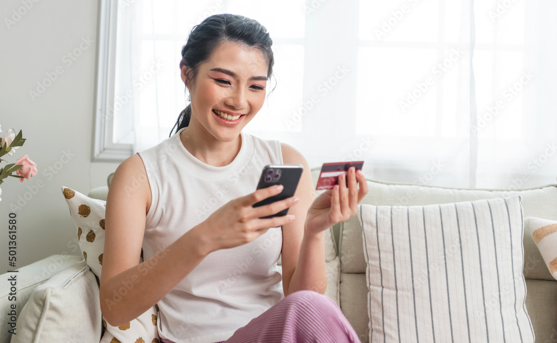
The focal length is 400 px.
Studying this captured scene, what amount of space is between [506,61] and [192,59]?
1446mm

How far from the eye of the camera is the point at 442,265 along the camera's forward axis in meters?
1.21

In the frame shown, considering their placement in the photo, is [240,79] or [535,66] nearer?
[240,79]

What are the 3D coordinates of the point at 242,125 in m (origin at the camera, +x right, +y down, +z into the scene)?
(-0.10, -0.12, 1.08)

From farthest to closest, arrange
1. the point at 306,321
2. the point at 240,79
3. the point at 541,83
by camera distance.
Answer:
1. the point at 541,83
2. the point at 240,79
3. the point at 306,321

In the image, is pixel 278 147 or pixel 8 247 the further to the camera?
pixel 8 247

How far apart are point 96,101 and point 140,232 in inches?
44.4

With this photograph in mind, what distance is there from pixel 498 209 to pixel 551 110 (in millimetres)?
816

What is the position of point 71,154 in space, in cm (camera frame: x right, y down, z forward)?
(-98, -8, 191)

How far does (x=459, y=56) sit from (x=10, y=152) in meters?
1.79

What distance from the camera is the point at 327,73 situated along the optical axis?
185 cm

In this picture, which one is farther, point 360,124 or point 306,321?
point 360,124

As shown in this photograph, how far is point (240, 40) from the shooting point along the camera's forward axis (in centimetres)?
107

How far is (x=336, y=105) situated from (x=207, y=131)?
87cm

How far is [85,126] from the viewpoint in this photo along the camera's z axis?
6.24 feet

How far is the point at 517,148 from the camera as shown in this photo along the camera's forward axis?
1795mm

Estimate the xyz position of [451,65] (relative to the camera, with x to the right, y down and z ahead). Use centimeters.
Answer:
(78, -48, 182)

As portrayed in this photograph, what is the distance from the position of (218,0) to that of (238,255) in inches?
51.2

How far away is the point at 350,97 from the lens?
6.08 ft

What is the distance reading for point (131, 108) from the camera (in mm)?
1883

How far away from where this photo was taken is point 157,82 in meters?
1.88

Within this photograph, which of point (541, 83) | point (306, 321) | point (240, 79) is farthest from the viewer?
point (541, 83)

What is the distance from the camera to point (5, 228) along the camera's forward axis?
1.95 metres
